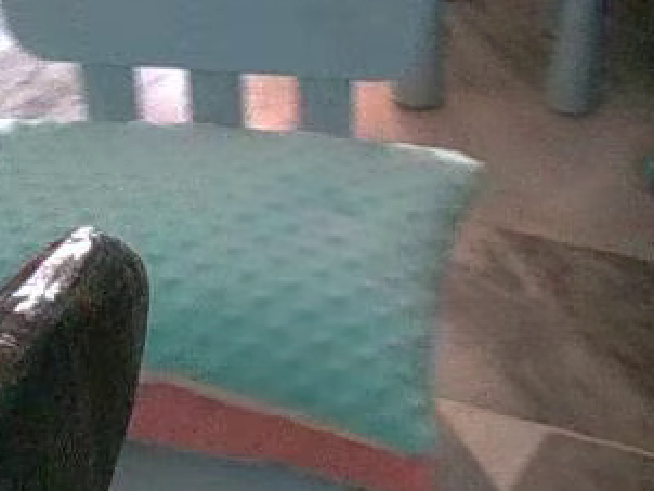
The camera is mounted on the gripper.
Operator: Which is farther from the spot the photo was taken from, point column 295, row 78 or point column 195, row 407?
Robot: point column 295, row 78
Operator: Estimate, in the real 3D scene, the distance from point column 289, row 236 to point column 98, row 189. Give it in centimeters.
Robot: 14.4 centimetres
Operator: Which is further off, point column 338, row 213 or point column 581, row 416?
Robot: point column 581, row 416
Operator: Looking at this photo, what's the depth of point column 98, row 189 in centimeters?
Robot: 61.0 centimetres
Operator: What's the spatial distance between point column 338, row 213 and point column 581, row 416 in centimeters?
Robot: 56.9 centimetres
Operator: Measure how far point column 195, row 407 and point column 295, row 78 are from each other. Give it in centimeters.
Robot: 29.3 centimetres
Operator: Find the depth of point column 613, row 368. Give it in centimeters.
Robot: 107.0 centimetres
